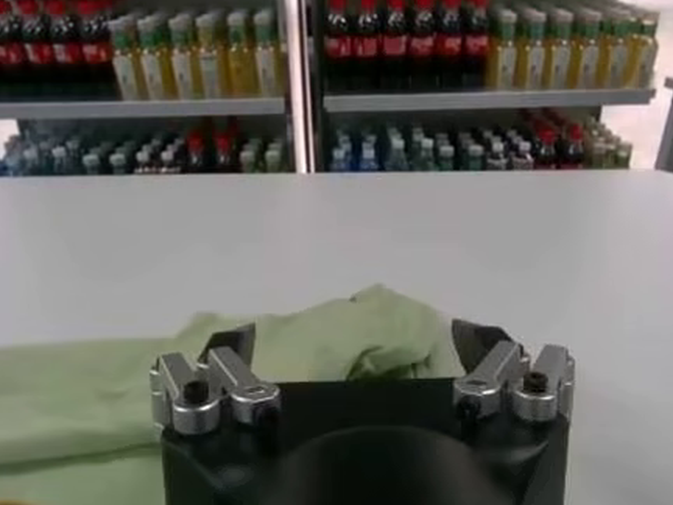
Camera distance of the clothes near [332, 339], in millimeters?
308 millimeters.
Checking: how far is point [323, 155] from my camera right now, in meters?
1.357 meters.
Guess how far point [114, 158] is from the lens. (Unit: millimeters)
1448 millimeters.
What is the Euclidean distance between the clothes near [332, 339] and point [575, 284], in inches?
8.0 inches.
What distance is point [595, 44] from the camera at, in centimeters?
127.8 centimeters.
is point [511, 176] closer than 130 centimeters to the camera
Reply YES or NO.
YES.
